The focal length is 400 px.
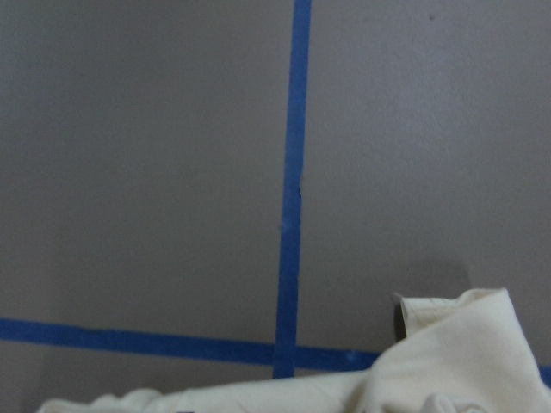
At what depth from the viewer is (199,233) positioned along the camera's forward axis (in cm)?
20.2

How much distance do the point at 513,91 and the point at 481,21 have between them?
0.149 ft

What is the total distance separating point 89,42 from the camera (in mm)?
229

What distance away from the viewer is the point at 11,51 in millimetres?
229

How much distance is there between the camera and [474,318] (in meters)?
0.17

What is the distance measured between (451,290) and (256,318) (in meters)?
0.10

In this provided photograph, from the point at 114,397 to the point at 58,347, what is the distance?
0.04 meters

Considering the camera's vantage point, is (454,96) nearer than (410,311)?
No

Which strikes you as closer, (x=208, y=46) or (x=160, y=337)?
(x=160, y=337)

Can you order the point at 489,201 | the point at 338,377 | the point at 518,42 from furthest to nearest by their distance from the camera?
the point at 518,42 → the point at 489,201 → the point at 338,377

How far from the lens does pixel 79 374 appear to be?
18.8 centimetres

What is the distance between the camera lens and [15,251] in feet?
0.66

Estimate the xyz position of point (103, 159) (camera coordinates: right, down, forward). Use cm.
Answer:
(-9.2, -2.4, 21.3)

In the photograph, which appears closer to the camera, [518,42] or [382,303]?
[382,303]

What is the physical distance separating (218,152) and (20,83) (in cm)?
12.1

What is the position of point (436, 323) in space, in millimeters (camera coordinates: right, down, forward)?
(72, 53, 179)

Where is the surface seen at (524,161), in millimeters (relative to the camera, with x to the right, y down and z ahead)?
(129, -23, 206)

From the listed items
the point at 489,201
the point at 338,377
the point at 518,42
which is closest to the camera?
the point at 338,377

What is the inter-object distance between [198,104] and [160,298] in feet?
0.34

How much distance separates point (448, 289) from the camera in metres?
0.19

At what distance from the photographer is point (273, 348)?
0.620 ft

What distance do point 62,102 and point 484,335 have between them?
242 millimetres

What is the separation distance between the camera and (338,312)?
0.630 feet
